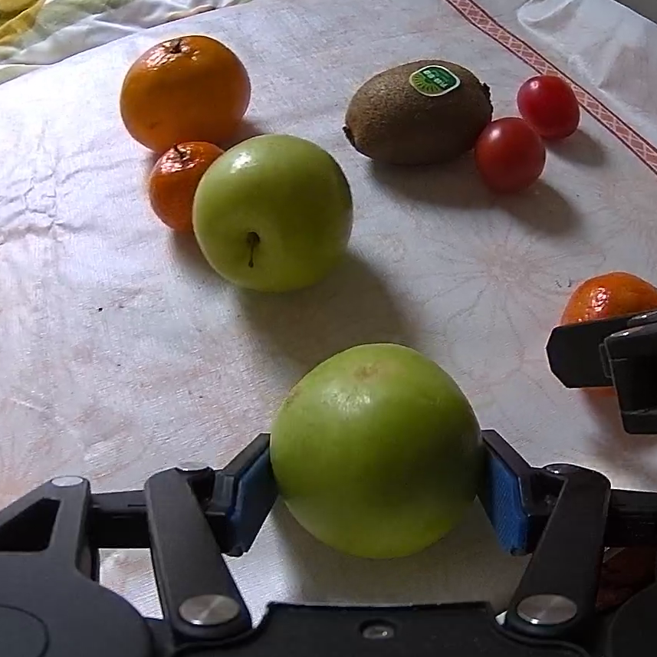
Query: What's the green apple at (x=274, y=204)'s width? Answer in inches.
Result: I'd put it at 2 in.
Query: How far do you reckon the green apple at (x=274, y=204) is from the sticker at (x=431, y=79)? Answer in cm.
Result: Best guess: 10 cm.
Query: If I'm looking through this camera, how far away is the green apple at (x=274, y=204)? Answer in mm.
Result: It's about 171 mm away.
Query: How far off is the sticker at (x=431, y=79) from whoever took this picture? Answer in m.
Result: 0.23 m.
